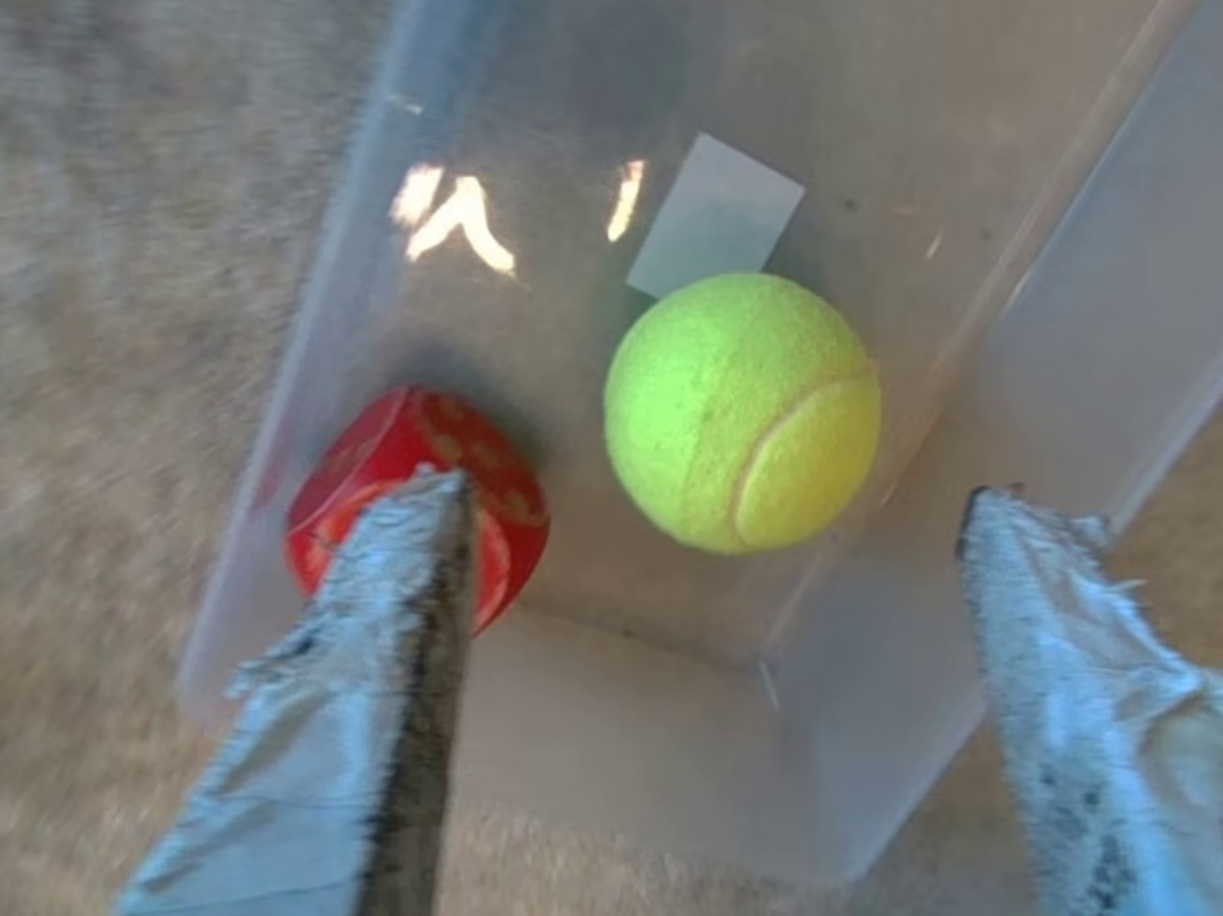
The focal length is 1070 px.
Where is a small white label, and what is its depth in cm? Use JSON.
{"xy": [715, 216], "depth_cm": 26.6}
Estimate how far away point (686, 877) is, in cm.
38.9
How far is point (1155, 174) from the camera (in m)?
0.254
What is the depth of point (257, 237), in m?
0.259
